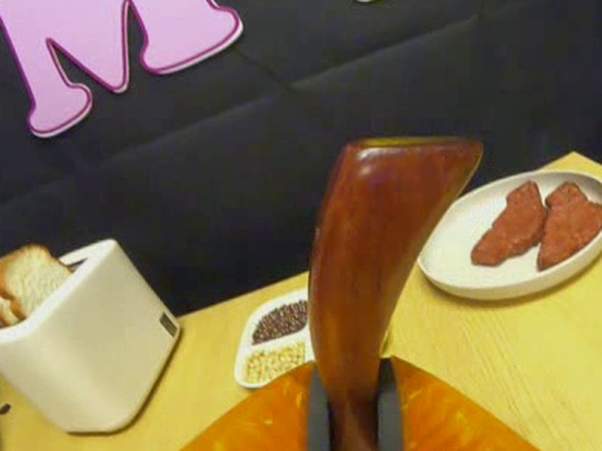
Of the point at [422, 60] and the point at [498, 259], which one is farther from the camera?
point at [422, 60]
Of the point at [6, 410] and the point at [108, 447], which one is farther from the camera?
point at [6, 410]
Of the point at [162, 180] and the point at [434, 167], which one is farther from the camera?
point at [162, 180]
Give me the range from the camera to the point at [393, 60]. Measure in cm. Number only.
62.0
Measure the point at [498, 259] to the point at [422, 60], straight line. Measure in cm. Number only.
35.6
